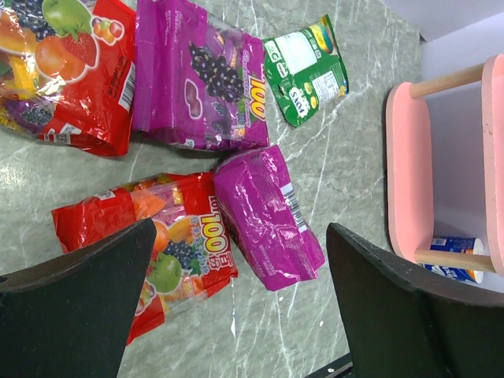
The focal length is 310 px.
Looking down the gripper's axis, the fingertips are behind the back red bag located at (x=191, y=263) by 6.2 centimeters.
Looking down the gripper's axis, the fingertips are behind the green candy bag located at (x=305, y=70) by 36.4 centimeters.
